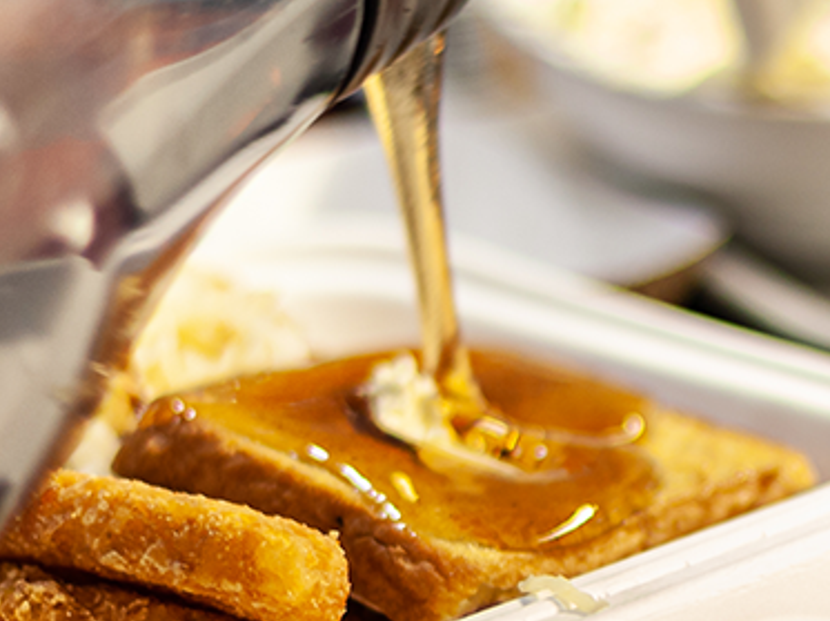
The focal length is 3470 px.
**Question:** How much is the distance from the spot at [245, 87] to the french toast slice @ [435, 506]? Roughly is fine.
**Answer:** Close to 12 cm.

**Question:** At what distance from the camera does the french toast slice @ [435, 506] appear? Roughly is fine.
**Answer:** The depth is 65 cm.

**Question:** 100 cm — is the spot at [245, 87] closer than that to the camera?
**Answer:** Yes

**Question:** How far does the camera sit from the spot at [176, 143]? Roughly is fine.
**Answer:** Close to 54 cm.

**Question:** How far off is the spot at [441, 602] from whoever took this picture? Roughly is fine.
**Answer:** Estimated at 63 cm.

**Question:** Any idea how far the spot at [441, 602] is from the spot at [764, 590]? Roughly is fine.
**Answer:** Around 6 cm, point to point.

**Question:** Range to the spot at [764, 590]? Roughly is fine.
**Answer:** The spot at [764, 590] sits about 62 cm away.

